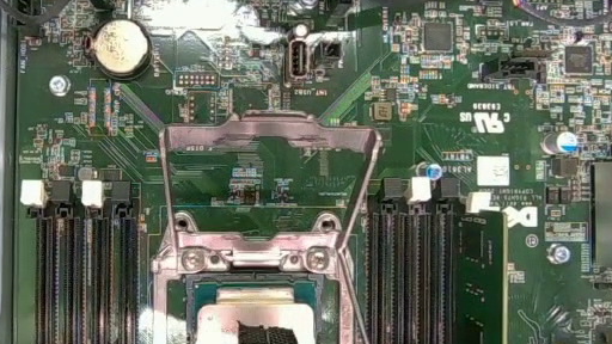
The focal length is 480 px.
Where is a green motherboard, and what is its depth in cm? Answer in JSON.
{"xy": [228, 133], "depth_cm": 12.9}
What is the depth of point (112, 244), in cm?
17.7
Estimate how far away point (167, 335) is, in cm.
17.7
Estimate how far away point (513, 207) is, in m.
0.19
